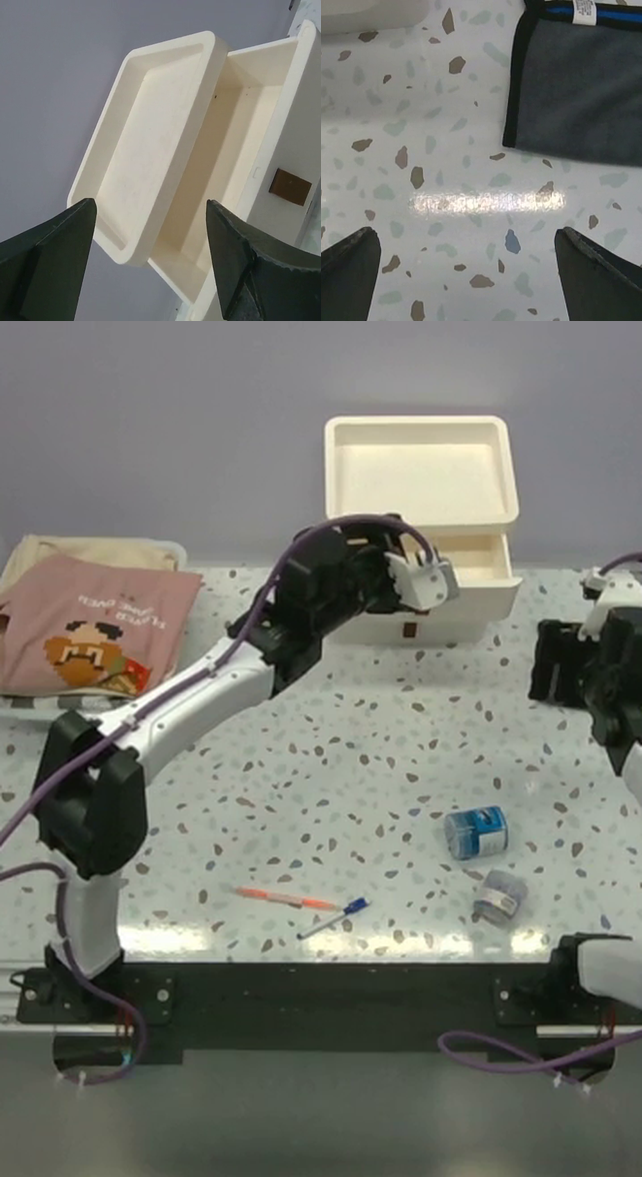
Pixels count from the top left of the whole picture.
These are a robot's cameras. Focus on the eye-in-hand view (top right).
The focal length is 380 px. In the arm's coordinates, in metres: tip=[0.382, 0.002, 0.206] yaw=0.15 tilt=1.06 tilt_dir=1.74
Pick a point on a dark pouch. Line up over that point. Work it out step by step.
Dark pouch: at (636, 87)
Where the gripper would land: (477, 250)
Gap right in the picture ≈ 0.145 m
Gap up in the picture ≈ 0.145 m
Picture right, in the arm's axes = (cos(yaw), sin(yaw)) = (cos(0.15), sin(0.15)) = (0.989, 0.149)
Picture up, in the arm's axes = (-sin(yaw), cos(yaw)) = (-0.149, 0.989)
Move = gap right × picture right + gap up × picture up = 0.145 × (0.989, 0.149) + 0.145 × (-0.149, 0.989) = (0.122, 0.165) m
Goal = tip + move = (0.382, 0.002) + (0.122, 0.165) = (0.504, 0.167) m
Distance to move = √(0.122² + 0.165²) = 0.205 m
Lined up before the move (within 0.02 m)? 0.205 ≥ 0.02, so no
